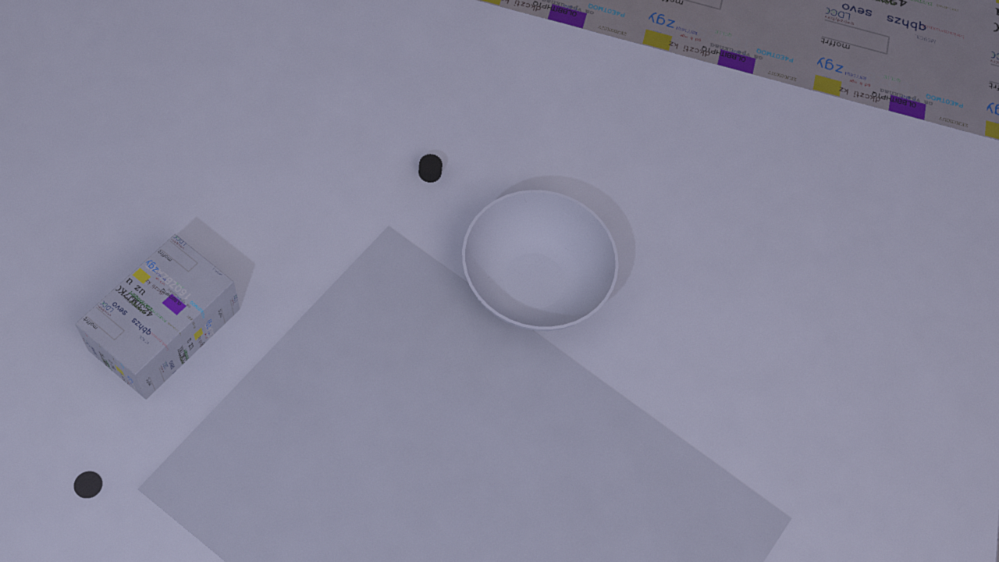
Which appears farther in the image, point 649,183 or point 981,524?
point 649,183

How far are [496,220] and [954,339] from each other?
1.621ft

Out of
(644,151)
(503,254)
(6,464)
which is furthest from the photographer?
(644,151)

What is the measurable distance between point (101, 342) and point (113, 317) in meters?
0.026

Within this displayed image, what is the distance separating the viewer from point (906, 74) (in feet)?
8.325

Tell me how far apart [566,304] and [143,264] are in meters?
0.416

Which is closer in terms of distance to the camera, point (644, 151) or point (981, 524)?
point (981, 524)

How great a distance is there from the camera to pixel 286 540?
3.649 feet

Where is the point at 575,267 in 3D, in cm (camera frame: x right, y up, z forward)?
(7.8, 1.4, 125.9)

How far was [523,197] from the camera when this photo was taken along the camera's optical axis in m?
1.243

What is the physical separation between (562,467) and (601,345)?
0.137m

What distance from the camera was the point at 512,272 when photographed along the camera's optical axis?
1.253 meters

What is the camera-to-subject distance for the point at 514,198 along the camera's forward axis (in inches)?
48.84

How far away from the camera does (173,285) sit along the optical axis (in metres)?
1.148

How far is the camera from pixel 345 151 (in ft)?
4.285

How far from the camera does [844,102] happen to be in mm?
1401

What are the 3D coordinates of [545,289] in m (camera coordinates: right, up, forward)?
(0.047, -0.008, 1.249)
